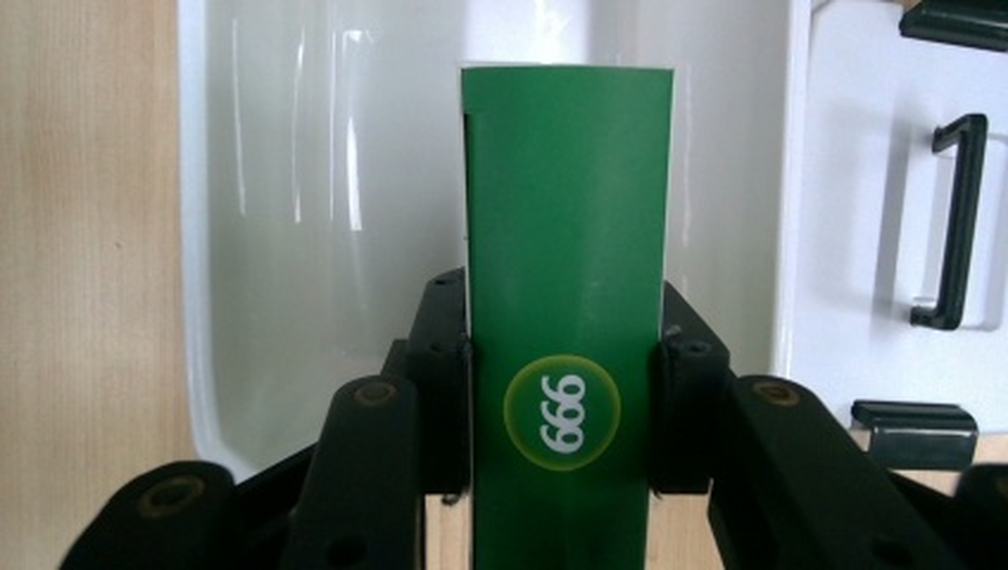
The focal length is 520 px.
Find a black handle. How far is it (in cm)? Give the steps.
Pixel: (964, 134)
Edge pixels: (936, 329), (962, 116)
Size in the image = sqrt((962 - 936)**2 + (329 - 116)**2) = 215 px
True size ~ 10.4 cm
Distance = focal length * true size / size in the image = 520 * 10.4 / 215 = 25.2 cm
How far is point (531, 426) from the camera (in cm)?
8.2
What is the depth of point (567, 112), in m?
0.073
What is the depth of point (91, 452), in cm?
25.5
